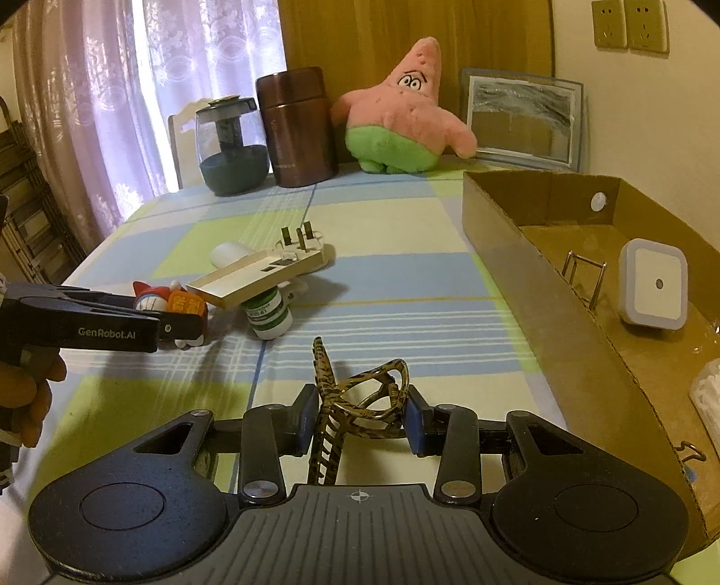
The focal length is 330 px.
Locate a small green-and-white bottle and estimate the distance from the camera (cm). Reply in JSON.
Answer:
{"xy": [266, 315], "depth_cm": 23.4}

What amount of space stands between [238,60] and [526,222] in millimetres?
1429

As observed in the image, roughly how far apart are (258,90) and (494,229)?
434 millimetres

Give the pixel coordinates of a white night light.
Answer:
(653, 288)

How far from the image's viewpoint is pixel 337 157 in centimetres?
53.1

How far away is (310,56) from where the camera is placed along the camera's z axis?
18.20 inches

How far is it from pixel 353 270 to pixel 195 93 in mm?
1454

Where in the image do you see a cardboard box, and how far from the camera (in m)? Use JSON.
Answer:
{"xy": [504, 243], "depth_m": 0.223}

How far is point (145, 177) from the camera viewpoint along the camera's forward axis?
4.445 feet

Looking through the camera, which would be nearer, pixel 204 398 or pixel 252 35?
pixel 204 398

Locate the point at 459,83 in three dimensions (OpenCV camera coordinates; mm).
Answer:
(184, -412, 487)

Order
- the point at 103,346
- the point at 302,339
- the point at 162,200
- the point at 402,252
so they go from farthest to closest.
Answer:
the point at 162,200 > the point at 402,252 > the point at 302,339 > the point at 103,346

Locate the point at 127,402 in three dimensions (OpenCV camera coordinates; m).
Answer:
(-0.173, 0.068, 0.204)

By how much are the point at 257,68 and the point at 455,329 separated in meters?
1.49

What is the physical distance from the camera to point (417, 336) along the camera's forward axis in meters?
0.23

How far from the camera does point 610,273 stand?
0.831ft

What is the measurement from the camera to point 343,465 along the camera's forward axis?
162mm

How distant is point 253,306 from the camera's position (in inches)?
9.06

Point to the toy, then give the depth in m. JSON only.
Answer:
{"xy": [167, 301], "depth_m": 0.235}

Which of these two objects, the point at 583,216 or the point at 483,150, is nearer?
the point at 583,216

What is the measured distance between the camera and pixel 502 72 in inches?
17.15
